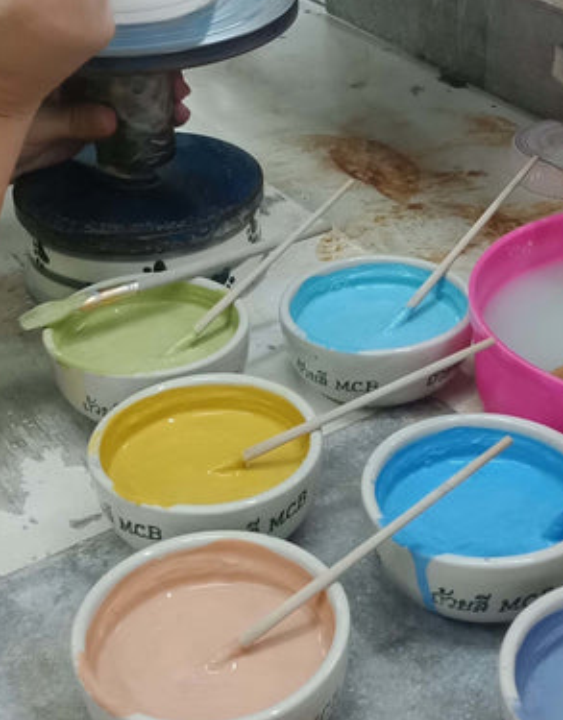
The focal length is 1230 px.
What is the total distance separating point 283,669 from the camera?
74 cm

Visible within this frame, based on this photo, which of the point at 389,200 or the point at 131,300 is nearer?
the point at 131,300

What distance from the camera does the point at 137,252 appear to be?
1.12 meters

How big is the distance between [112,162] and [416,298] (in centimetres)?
33

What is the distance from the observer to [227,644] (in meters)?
0.76

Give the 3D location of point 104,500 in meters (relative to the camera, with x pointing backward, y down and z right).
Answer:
(-0.87, 0.10, -0.12)

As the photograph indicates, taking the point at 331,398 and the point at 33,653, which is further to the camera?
the point at 331,398

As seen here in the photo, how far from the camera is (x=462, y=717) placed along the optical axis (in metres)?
0.76

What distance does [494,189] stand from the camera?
138 centimetres

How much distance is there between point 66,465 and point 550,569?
42 centimetres

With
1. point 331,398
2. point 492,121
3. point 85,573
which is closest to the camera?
point 85,573

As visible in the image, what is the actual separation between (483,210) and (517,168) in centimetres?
13

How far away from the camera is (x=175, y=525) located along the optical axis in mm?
839

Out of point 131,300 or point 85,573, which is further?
point 131,300

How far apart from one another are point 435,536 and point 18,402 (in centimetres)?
42

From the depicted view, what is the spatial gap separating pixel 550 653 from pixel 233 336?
1.32 ft

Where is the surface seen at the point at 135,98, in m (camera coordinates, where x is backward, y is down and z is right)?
(-1.15, -0.24, -0.14)

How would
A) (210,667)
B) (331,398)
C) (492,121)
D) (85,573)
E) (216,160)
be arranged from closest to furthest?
(210,667) → (85,573) → (331,398) → (216,160) → (492,121)

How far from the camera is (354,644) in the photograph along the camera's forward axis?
2.71ft

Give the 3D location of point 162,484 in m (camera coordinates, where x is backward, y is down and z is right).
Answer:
(-0.91, 0.09, -0.09)

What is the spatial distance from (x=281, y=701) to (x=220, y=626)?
0.10m

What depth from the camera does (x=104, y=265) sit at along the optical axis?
113cm

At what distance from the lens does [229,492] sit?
89cm
